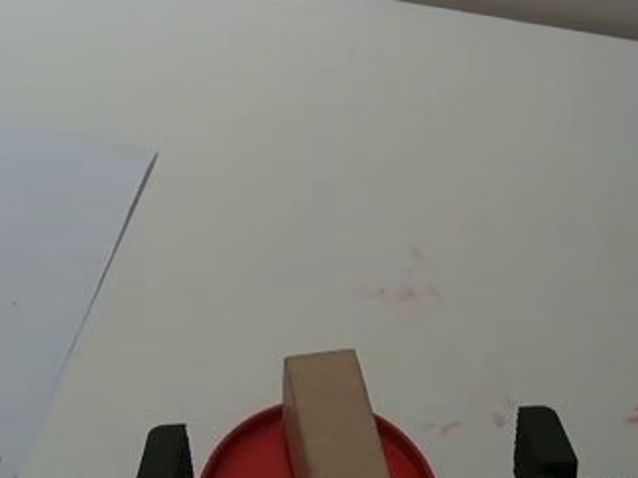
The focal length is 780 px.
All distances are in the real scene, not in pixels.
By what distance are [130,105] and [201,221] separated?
0.218ft

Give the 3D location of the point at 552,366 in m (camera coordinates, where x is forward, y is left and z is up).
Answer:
(0.250, -0.076, -0.042)

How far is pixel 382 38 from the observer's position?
351mm

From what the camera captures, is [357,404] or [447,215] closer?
[357,404]

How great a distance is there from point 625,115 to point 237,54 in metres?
0.170

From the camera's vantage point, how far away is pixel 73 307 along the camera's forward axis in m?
0.245

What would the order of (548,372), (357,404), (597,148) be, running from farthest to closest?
1. (597,148)
2. (548,372)
3. (357,404)

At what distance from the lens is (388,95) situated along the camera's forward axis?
0.327 meters

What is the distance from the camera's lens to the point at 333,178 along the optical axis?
294mm

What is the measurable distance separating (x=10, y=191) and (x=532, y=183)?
0.194m

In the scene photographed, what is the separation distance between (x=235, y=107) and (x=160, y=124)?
3.1 centimetres

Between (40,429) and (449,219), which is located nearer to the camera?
(40,429)

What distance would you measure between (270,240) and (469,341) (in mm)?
76

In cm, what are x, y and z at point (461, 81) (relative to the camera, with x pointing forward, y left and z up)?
(33.7, -6.3, 6.9)

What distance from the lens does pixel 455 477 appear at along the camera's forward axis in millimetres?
222

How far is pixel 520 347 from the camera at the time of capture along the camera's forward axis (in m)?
0.253

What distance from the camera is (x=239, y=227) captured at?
27.4 centimetres

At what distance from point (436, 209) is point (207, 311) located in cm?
9.5

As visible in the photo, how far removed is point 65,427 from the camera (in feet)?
0.718

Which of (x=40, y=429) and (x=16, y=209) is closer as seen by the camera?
(x=40, y=429)

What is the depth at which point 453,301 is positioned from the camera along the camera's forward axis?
0.262 m

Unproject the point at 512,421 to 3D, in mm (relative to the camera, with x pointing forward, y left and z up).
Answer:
(236, -60, -56)

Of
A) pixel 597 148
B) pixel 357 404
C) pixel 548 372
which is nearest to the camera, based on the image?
pixel 357 404
